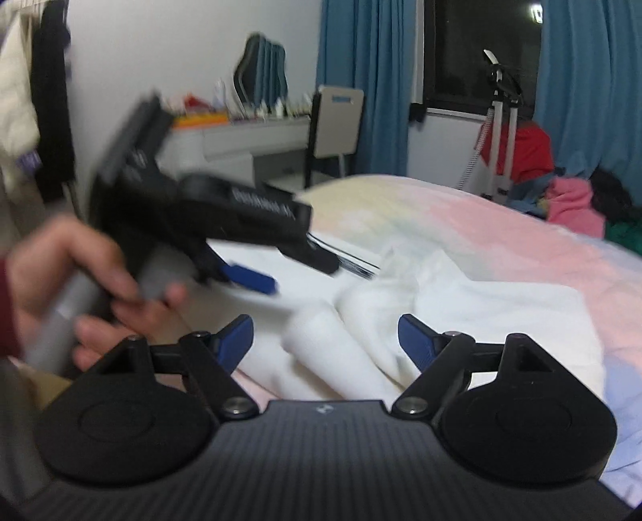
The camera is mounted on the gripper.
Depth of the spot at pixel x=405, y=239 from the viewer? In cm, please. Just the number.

46.8

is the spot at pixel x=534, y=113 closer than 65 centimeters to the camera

nope

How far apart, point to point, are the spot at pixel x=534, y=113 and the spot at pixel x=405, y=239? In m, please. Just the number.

1.404

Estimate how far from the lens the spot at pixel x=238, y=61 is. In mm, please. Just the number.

1466

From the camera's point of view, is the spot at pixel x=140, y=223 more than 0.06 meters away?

yep

